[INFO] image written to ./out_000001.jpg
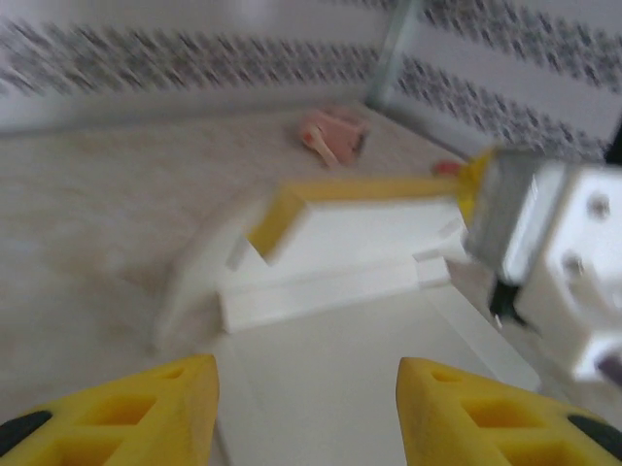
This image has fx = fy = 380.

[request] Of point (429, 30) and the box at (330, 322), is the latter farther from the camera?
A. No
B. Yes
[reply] A
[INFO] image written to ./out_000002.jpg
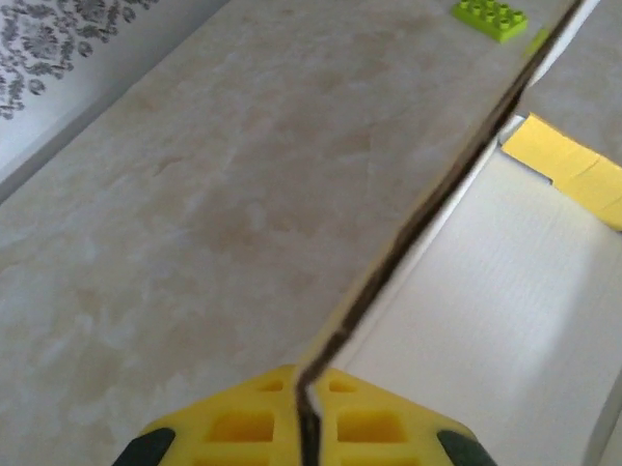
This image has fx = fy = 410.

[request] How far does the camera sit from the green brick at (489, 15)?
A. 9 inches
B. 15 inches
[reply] B
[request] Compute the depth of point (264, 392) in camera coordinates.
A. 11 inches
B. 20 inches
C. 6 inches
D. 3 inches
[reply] D
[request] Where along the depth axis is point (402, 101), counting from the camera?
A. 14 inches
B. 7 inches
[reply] A
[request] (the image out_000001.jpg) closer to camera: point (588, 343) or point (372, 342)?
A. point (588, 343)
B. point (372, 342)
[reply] A
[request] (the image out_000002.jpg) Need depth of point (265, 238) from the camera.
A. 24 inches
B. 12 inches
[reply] B
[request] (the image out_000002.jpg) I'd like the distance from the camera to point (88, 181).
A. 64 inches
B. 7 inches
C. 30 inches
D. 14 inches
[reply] D
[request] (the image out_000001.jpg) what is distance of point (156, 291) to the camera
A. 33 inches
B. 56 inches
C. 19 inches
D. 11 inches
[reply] D
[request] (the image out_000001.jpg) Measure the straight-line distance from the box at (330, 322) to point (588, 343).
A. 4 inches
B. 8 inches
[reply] B
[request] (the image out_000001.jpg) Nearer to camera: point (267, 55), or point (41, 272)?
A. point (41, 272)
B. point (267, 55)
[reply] A
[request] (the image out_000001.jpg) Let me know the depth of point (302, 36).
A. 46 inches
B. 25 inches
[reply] B
